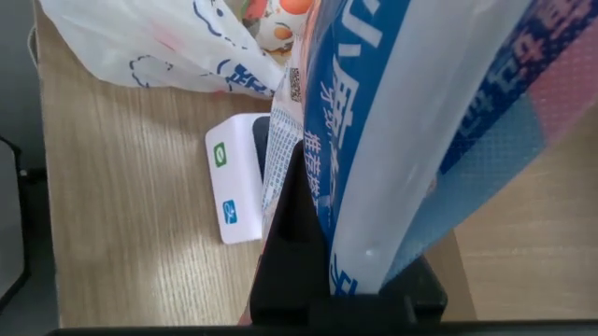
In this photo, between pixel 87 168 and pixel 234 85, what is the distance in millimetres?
120

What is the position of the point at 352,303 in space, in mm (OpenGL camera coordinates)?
(11, -28, -62)

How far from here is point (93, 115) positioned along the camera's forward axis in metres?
0.217

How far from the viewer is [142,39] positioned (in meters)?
0.207

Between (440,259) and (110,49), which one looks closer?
(110,49)

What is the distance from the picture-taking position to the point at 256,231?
214mm

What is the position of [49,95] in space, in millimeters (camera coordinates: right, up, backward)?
(-170, 48, -205)

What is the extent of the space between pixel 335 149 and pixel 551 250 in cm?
43.6

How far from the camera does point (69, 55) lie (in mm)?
217

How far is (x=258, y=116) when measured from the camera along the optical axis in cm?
23.0

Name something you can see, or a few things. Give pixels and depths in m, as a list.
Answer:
- scanner (234,187): 0.227 m

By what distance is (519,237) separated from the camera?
0.393 m

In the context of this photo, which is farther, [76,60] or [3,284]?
[3,284]

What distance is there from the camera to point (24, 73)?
30.22 inches

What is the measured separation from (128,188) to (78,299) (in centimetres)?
7.6

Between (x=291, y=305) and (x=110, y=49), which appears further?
(x=110, y=49)

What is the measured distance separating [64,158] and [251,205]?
0.129m

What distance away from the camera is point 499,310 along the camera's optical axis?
1.382 ft
